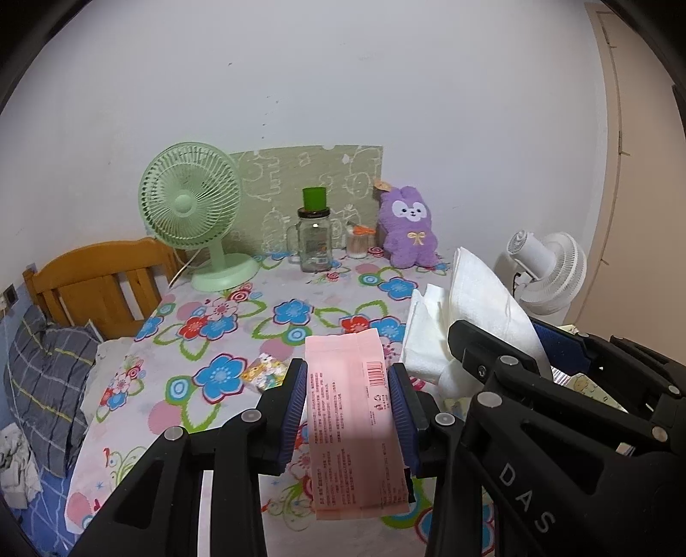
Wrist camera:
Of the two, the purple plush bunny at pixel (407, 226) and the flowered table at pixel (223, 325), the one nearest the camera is the flowered table.
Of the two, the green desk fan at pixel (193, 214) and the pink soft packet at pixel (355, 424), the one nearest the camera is the pink soft packet.
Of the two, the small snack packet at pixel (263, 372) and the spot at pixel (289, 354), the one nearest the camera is the small snack packet at pixel (263, 372).
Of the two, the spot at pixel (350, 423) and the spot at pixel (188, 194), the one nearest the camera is the spot at pixel (350, 423).
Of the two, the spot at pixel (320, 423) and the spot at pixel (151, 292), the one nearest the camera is the spot at pixel (320, 423).
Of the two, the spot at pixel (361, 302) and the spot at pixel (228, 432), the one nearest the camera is the spot at pixel (228, 432).
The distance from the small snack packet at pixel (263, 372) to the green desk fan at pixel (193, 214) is 31.5 centimeters.
